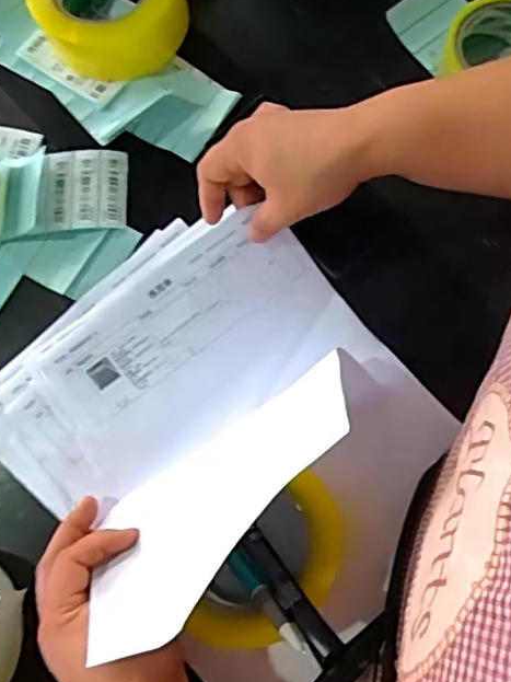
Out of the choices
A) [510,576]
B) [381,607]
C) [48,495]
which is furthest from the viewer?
[48,495]

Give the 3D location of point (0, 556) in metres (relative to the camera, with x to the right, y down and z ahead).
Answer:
(-0.182, 0.156, 0.487)

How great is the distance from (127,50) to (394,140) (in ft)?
0.967

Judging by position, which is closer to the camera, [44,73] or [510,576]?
[510,576]

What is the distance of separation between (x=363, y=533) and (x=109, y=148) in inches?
14.79

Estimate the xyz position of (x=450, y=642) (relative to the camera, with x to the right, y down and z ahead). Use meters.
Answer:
(0.070, 0.108, 0.224)

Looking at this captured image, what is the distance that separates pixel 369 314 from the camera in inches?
19.05

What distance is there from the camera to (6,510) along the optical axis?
495 millimetres

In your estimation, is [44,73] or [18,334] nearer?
[18,334]

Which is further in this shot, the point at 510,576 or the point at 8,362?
the point at 8,362

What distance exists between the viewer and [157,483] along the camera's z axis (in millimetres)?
466

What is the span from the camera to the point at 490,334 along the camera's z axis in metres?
0.472

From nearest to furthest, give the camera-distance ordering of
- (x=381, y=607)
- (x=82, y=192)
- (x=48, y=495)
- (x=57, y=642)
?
(x=57, y=642)
(x=381, y=607)
(x=48, y=495)
(x=82, y=192)

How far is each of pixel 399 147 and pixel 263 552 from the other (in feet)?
0.888

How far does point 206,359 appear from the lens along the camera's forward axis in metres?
0.493

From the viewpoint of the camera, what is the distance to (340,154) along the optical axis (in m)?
0.396

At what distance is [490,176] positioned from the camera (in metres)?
0.391

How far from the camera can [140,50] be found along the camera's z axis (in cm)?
56.7

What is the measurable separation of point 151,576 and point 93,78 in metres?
0.425

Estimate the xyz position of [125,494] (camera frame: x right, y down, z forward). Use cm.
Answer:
(-9.4, 11.2, 48.2)

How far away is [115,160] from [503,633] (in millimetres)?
468

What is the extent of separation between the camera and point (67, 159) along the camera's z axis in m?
0.545

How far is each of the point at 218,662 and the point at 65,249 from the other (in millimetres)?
332
